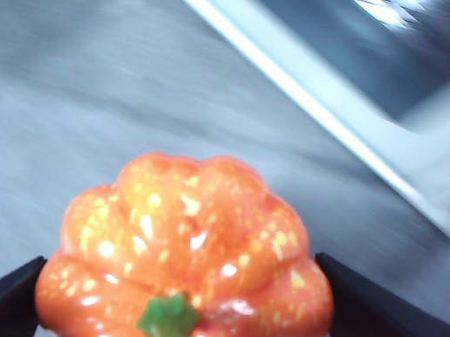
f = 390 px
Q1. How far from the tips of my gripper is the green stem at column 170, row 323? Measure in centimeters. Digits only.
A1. 3.3

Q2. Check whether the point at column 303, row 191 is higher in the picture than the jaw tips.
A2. yes

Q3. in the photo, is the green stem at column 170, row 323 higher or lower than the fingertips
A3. lower

